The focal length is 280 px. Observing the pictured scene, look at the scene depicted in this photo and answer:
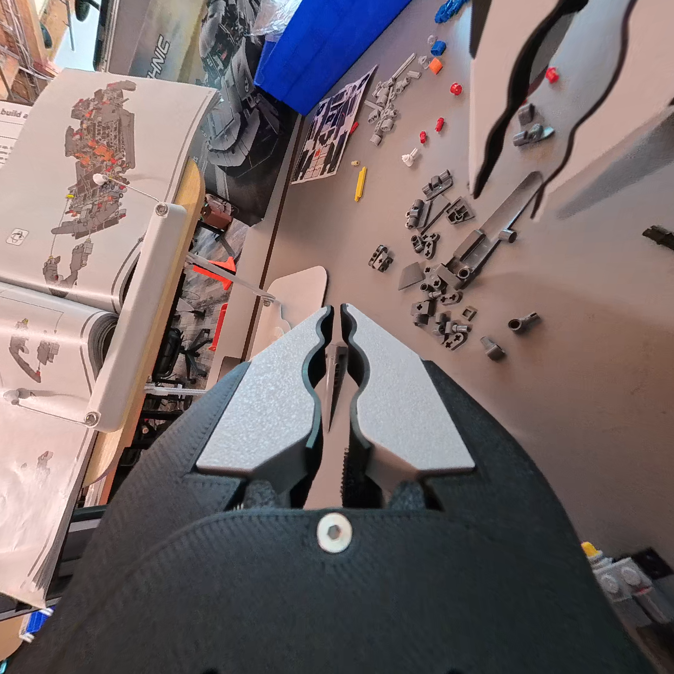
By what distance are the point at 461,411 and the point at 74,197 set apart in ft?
1.26

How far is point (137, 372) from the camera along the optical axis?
256 mm

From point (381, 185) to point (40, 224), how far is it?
0.34m

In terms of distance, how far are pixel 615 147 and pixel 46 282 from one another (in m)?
0.40

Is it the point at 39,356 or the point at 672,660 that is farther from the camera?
the point at 39,356

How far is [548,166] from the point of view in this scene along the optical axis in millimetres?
181

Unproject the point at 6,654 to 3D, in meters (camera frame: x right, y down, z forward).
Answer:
(-1.468, 1.414, 1.258)

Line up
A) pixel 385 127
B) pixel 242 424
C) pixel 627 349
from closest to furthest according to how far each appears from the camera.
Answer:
pixel 242 424 → pixel 627 349 → pixel 385 127

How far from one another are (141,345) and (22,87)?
26.868 ft

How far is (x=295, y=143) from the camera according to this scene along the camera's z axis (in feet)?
1.83

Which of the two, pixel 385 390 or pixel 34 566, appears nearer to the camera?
pixel 385 390

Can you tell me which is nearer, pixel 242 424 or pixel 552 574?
pixel 552 574

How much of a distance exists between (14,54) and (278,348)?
818.4 cm

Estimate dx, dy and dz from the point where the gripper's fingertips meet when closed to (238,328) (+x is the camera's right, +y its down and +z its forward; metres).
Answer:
(-0.189, -0.001, 0.390)

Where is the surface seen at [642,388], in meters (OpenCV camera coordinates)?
(0.137, 0.023, 0.126)

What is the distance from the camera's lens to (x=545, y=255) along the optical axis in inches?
6.68

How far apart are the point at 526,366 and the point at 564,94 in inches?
7.13

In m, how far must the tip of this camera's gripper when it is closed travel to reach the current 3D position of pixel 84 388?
0.25

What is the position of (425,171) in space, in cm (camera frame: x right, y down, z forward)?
(8.3, -15.5, 26.4)

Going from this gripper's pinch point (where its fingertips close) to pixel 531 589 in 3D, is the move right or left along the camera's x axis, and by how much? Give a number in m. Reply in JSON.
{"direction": "right", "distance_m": 0.029}

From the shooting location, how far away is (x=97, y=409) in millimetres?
233

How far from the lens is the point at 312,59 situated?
442 mm

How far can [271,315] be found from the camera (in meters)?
0.43

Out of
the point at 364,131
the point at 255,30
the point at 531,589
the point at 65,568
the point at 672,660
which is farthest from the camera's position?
the point at 65,568

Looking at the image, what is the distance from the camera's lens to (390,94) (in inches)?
13.16

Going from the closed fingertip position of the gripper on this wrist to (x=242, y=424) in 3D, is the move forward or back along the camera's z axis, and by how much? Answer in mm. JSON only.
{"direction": "back", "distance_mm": 79}

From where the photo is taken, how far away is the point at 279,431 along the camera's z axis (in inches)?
2.81
